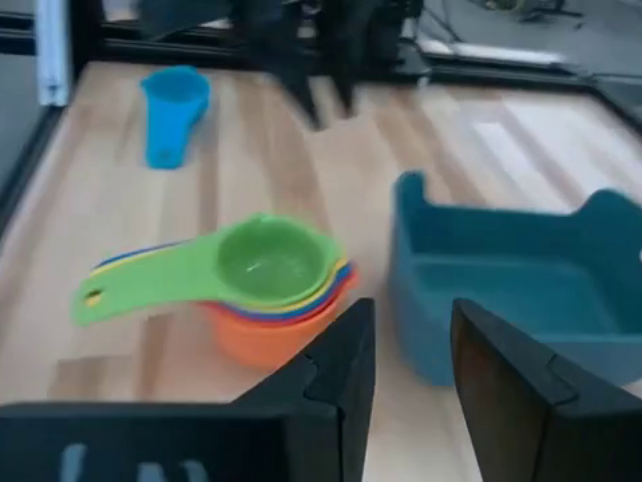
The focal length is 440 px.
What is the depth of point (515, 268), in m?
0.366
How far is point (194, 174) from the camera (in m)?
0.385
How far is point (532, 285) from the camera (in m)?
0.357
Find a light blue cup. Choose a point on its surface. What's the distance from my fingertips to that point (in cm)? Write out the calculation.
Where the fingertips would meet: at (415, 317), depth: about 10.9 cm
Light blue cup: at (175, 87), depth: about 43.6 cm
Ahead = object depth - fingertip depth = 43.6 - 10.9 = 32.7 cm
Right of the fingertips: about -20.9 cm
Down from the fingertips: about -17.5 cm
Straight-line distance = sqrt(ahead^2 + right^2 + down^2) = sqrt(32.7^2 + (-20.9)^2 + (-17.5)^2) = 42.6 cm
